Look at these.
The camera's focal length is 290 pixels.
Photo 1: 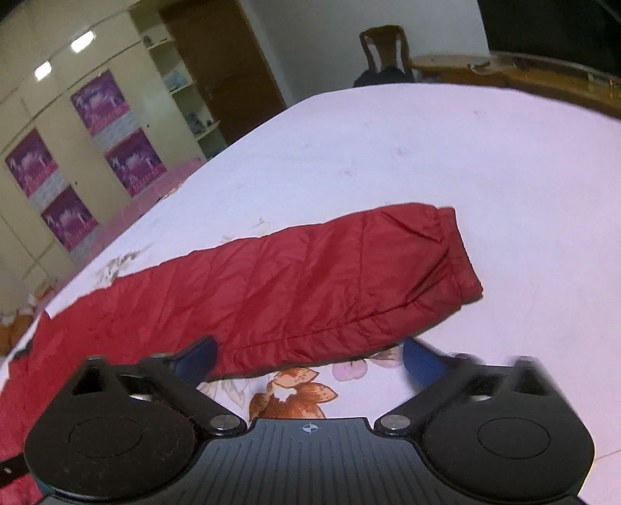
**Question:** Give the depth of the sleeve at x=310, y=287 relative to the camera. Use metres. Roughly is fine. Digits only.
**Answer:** 0.21

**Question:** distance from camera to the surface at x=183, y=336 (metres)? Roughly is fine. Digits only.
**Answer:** 0.22

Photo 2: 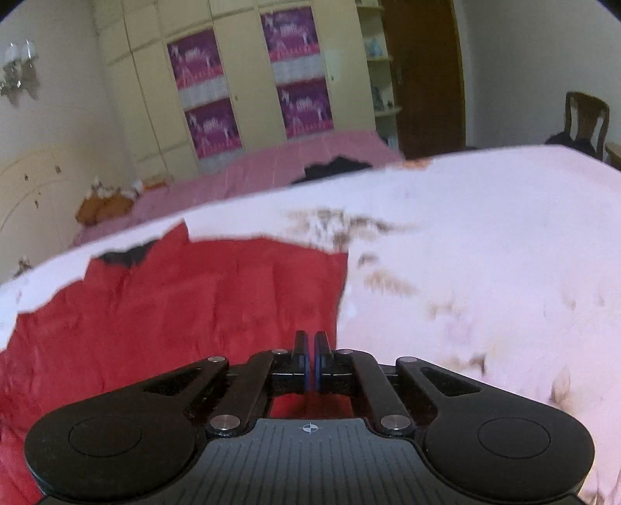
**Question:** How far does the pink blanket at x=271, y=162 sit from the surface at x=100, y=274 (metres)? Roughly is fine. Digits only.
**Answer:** 1.34

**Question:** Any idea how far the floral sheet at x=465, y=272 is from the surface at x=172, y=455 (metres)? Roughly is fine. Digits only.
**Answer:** 0.26

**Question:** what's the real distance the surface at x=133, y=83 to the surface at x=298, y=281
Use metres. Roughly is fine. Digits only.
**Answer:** 2.51

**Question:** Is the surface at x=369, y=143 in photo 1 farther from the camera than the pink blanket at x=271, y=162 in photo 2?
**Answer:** no

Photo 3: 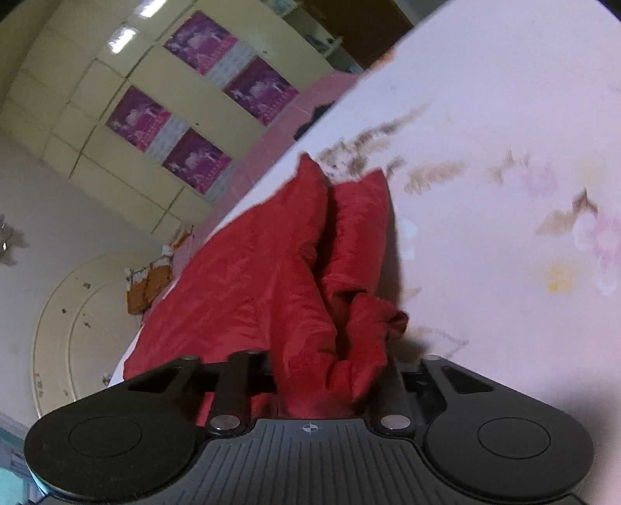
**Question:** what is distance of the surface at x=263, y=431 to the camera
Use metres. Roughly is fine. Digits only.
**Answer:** 0.06

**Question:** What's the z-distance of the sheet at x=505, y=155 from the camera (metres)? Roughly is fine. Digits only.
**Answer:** 0.15

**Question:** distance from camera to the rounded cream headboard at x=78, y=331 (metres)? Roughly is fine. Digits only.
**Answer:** 1.15

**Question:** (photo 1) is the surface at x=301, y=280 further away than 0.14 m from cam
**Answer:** yes

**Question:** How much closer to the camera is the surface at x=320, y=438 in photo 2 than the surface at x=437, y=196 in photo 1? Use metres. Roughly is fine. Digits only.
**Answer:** 0.18

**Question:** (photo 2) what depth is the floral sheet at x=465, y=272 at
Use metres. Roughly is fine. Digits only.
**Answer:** 0.23

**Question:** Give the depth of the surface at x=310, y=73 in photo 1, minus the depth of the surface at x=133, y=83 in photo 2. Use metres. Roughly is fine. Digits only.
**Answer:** 0.75

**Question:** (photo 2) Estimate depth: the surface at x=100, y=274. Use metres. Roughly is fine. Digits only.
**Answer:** 0.32

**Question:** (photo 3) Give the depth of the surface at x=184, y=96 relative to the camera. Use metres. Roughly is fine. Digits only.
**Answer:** 1.75

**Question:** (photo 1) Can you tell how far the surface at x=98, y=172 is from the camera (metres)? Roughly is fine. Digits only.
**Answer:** 1.75

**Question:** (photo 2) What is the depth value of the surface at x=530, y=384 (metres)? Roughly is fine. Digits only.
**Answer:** 0.14

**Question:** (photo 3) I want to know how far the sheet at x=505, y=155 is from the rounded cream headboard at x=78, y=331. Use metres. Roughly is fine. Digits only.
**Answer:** 1.75

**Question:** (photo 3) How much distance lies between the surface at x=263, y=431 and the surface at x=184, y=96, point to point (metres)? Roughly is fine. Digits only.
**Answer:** 2.36

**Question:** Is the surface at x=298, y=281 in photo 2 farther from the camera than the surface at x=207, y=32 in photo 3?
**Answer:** no

